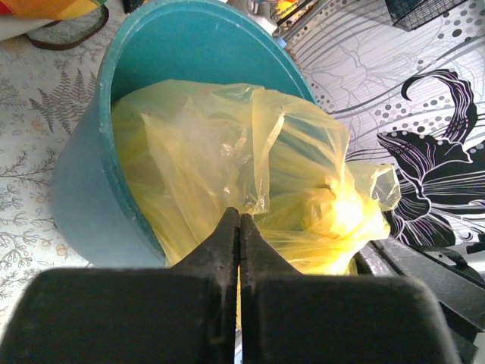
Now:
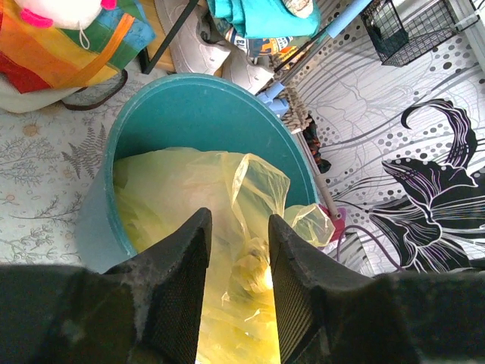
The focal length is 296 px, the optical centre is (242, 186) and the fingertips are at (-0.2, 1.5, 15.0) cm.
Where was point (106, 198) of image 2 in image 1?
[103, 143]
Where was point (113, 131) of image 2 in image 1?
[110, 54]
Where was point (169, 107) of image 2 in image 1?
[174, 36]
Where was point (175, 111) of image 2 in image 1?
[180, 41]
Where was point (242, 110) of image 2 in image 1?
[255, 52]
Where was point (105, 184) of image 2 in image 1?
[102, 124]
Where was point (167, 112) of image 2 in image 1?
[171, 42]
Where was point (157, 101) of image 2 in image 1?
[161, 26]
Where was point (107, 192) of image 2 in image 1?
[105, 134]
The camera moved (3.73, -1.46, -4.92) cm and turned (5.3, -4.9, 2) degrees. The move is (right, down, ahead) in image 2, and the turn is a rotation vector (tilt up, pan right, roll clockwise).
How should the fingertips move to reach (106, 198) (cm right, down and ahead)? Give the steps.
Match in image 1: (103, 143)
Lens distortion: small
Corrected for the turn = (103, 143) rotated by (-5.3, 4.9, -2) degrees = (133, 176)
Parallax in x = 133 − 106 = 27 px
Pixels from centre = 133 − 242 = -109 px
Depth = (focal length × move right − pixels from centre × move ahead) / parallax = (296 × 3.73 − (-109) × (-4.92)) / 27 = (1104.08 − 536.28) / 27 = 567.8 / 27 = 21.0 cm
Right of the camera = (x − centre x) × depth / focal length = (106 − 242) × 21.0 / 296 = -9.6 cm
Down from the camera = (y − centre y) × depth / focal length = (198 − 186) × 21.0 / 296 = 0.9 cm
From the fingertips = (right, down, depth) − fingertips = (-9.6, 0.9, 21.0) − (-0.2, 1.5, 15.0) = (-9.4, -0.6, 6.0) cm
Between the fingers? no
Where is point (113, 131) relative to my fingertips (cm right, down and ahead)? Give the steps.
Match in image 1: (110, 54)
Lens distortion: small
Corrected for the turn = (110, 54) rotated by (-5.3, 4.9, -2) degrees = (140, 93)
Parallax in y = 93 − 131 = -38 px
Pixels from centre = 93 − 186 = -93 px
Depth = (focal length × move down − pixels from centre × move ahead) / parallax = (296 × (-1.46) − (-93) × (-4.92)) / (-38) = (-432.16 − 457.56) / (-38) = -889.72 / (-38) = 23.4 cm
Right of the camera = (x − centre x) × depth / focal length = (113 − 242) × 23.4 / 296 = -10.2 cm
Down from the camera = (y − centre y) × depth / focal length = (131 − 186) × 23.4 / 296 = -4.3 cm
From the fingertips = (right, down, depth) − fingertips = (-10.2, -4.3, 23.4) − (-0.2, 1.5, 15.0) = (-10.0, -5.8, 8.4) cm
Between the fingers? no
